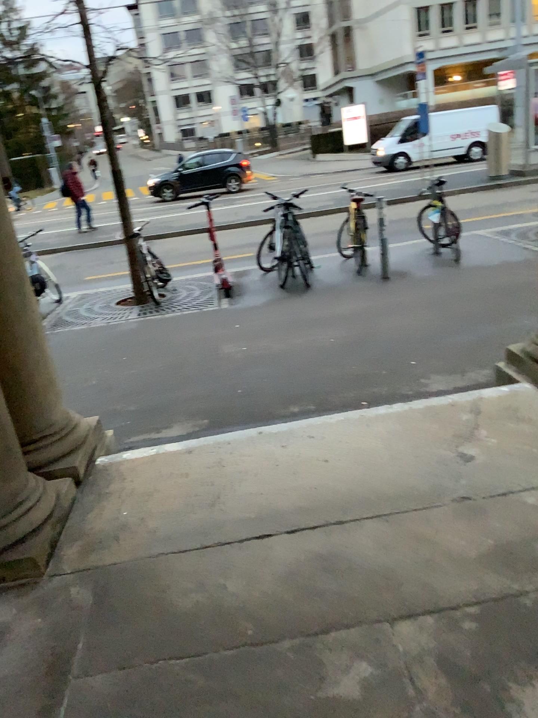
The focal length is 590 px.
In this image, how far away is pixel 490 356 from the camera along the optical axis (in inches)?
167

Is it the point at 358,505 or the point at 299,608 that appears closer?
the point at 299,608

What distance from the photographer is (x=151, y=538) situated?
2379 millimetres

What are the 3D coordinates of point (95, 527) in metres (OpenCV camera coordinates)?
(-0.73, 0.74, 2.51)

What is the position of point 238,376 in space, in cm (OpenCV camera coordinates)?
(-23, 19, 455)

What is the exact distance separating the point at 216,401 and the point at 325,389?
2.50 feet

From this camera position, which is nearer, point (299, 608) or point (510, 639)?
point (510, 639)

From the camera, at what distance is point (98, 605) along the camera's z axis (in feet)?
6.73

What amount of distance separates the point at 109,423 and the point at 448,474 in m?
2.35

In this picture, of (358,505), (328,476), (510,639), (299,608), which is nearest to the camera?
(510,639)

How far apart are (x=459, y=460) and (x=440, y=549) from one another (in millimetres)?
613

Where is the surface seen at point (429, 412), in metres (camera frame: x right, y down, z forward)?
(0.83, 0.32, 3.07)

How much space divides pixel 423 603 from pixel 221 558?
0.75m

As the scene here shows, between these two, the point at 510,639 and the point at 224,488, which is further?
the point at 224,488

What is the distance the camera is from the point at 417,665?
1646 millimetres

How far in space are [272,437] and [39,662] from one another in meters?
1.51

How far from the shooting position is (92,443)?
3.15 meters

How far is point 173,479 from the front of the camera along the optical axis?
2.81 metres

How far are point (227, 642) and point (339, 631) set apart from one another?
0.34 meters

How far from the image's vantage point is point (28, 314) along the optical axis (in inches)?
110

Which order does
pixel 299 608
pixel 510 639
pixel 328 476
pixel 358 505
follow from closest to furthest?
1. pixel 510 639
2. pixel 299 608
3. pixel 358 505
4. pixel 328 476

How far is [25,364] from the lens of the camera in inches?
111

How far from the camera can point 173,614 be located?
77.2 inches
